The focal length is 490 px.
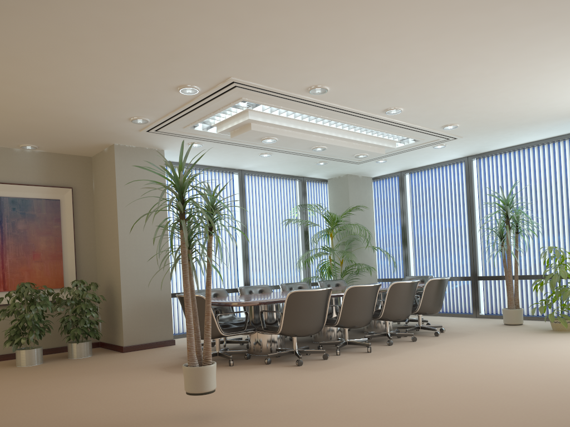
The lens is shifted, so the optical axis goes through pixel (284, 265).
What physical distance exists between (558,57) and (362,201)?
5.93 metres

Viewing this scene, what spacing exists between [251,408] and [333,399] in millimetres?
672

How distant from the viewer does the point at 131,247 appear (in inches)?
285

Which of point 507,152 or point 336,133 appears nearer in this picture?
point 336,133

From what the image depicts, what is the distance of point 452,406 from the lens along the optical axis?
12.0 feet

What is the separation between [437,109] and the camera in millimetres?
6312

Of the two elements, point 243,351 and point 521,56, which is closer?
point 521,56

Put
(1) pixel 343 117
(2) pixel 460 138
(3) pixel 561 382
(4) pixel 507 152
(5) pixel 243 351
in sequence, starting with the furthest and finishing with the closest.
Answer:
(4) pixel 507 152 > (2) pixel 460 138 > (1) pixel 343 117 > (5) pixel 243 351 > (3) pixel 561 382

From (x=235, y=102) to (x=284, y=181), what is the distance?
4659mm

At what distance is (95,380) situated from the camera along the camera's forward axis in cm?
525

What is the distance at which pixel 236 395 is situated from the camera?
170 inches

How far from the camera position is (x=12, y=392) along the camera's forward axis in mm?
4859

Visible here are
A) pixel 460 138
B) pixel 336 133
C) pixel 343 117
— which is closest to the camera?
pixel 343 117

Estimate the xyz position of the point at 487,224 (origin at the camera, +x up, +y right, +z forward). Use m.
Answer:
(0.77, 3.77, 9.13)

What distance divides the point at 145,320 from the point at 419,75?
499 centimetres

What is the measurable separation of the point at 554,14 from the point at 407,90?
178 cm

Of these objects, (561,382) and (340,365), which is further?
(340,365)

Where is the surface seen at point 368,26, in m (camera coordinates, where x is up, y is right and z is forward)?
(1.96, 0.69, 4.03)

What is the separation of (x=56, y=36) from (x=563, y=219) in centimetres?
778

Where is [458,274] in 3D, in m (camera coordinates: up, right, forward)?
(-0.17, 3.37, 9.55)

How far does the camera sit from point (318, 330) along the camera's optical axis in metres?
5.69

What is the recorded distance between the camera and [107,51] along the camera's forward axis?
4.24 metres

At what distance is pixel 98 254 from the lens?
25.5 feet
